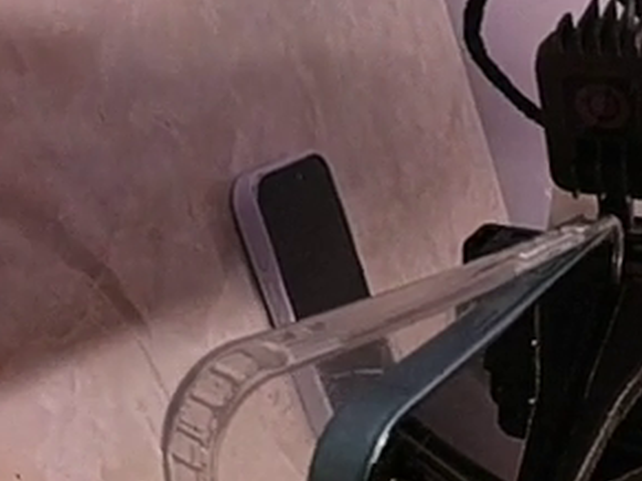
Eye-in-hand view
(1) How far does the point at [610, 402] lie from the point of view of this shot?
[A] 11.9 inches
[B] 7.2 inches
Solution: B
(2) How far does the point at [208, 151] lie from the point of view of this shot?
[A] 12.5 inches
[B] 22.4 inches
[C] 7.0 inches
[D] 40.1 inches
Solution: A
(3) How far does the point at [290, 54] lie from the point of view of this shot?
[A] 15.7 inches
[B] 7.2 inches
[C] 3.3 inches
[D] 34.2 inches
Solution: A
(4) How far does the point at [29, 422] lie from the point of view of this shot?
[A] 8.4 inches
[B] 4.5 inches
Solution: A
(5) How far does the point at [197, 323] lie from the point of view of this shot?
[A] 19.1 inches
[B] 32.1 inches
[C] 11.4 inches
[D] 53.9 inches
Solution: C
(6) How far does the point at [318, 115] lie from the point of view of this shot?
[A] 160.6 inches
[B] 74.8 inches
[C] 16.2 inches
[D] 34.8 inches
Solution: C
